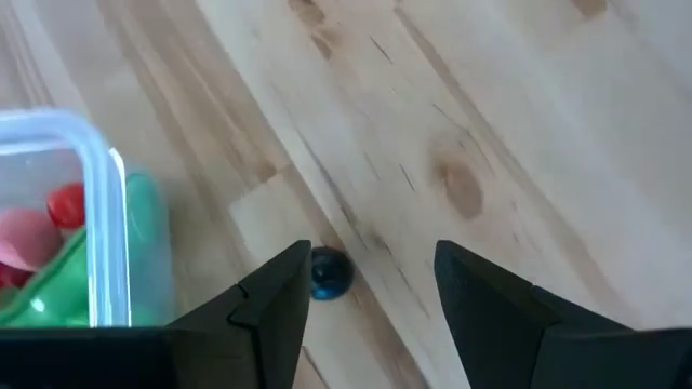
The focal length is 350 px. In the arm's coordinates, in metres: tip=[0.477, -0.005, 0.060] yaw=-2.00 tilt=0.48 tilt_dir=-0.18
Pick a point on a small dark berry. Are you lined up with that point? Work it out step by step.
Small dark berry: pixel (329, 275)
Going straight down, the gripper lands at: (386, 251)
Error right in the image ≈ -0.027 m
Error up in the image ≈ -0.010 m
Image right, in the arm's axes = (cos(yaw), sin(yaw)) = (cos(-2.00), sin(-2.00)) = (-0.416, -0.909)
Image up, in the arm's axes = (-sin(yaw), cos(yaw)) = (0.909, -0.416)
Move = error right · image right + error up · image up = -0.027 · (-0.416, -0.909) + (-0.010) · (0.909, -0.416) = (0.002, 0.029) m
New position = tip + move = (0.477, -0.005) + (0.002, 0.029) = (0.479, 0.024) m
Length of the move = √(0.002² + 0.029²) = 0.029 m
Lined up (within 0.02 m)? 0.029 ≥ 0.02, so no
